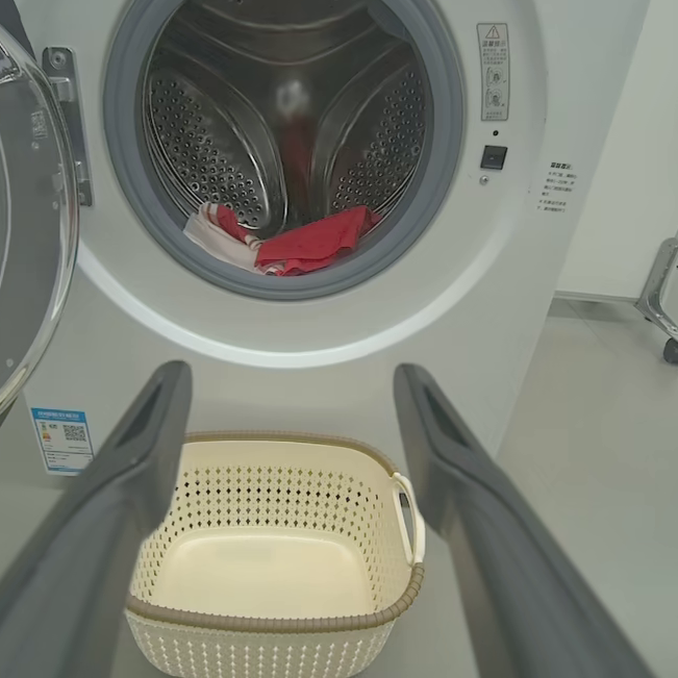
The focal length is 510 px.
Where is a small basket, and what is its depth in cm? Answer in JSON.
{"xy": [280, 572], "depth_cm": 60.4}
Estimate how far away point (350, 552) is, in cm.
62.6
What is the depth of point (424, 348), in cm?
55.9
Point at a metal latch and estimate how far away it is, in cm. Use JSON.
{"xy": [57, 56], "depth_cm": 43.2}
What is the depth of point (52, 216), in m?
0.364
